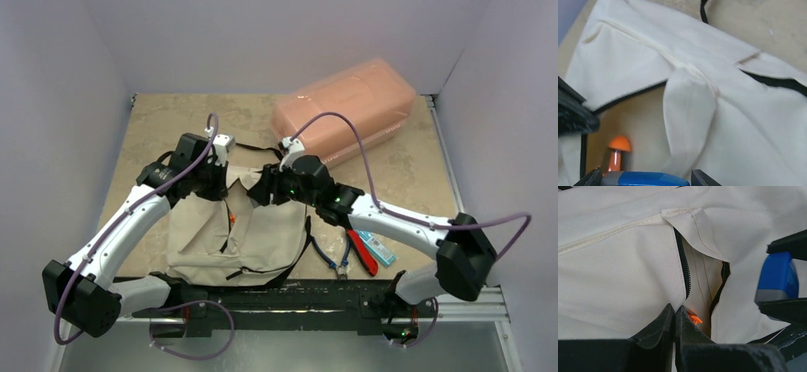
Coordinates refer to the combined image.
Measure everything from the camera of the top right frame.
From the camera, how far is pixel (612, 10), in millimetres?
311 millimetres

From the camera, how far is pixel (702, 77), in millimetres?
212 millimetres

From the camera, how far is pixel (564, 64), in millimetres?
535 millimetres

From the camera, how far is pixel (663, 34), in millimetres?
260 millimetres

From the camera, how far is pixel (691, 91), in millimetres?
205 millimetres

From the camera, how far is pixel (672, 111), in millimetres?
207 millimetres

